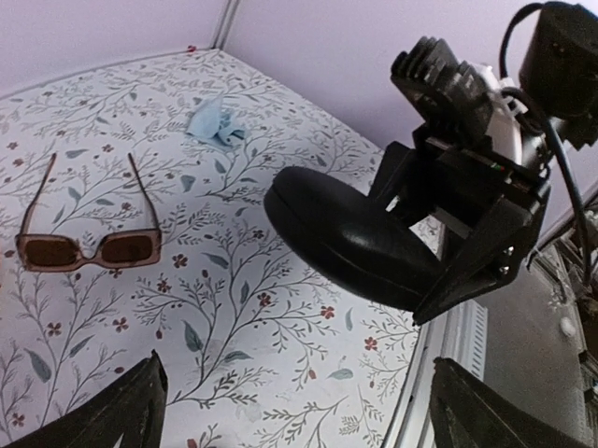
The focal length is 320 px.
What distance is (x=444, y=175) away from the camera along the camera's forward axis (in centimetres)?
18.6

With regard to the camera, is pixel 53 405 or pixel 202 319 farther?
pixel 202 319

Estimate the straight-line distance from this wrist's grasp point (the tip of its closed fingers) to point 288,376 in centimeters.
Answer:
20.4

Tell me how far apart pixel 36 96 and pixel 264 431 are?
56.7cm

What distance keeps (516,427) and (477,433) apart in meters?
0.02

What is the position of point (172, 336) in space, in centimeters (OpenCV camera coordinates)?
(-11.0, 10.4, 25.6)

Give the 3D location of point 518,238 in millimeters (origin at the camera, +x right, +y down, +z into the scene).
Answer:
(111, 10, 133)

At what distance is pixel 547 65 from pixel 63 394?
404mm

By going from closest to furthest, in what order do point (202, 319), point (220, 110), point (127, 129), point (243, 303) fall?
point (202, 319) → point (243, 303) → point (127, 129) → point (220, 110)

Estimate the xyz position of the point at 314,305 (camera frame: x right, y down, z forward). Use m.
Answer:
(0.020, 0.095, 0.342)

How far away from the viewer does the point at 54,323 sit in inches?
8.30

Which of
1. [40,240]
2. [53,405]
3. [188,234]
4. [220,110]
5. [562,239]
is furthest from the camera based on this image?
[562,239]

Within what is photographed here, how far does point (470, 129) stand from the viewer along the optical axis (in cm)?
12.8

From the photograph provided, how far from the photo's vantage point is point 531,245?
0.14 m

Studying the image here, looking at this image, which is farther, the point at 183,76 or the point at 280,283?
the point at 183,76

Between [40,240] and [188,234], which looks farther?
[188,234]

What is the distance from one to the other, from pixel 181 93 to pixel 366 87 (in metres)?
0.41

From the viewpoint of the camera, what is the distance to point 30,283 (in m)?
0.22

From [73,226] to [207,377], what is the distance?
20.7 centimetres

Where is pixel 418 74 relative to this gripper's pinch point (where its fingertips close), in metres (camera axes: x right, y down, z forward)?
(0.049, -0.111, 0.020)

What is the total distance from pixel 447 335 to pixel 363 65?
1.939ft

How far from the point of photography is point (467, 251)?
145 millimetres

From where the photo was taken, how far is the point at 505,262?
15.5cm

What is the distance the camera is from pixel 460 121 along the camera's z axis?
0.13 m

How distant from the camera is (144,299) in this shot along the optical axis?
0.877ft

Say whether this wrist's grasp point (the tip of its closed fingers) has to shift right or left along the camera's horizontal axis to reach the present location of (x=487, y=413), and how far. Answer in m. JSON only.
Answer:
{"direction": "right", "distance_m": 0.048}

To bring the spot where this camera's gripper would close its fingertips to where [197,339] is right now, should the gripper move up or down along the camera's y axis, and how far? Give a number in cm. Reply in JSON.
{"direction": "down", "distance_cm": 5.6}
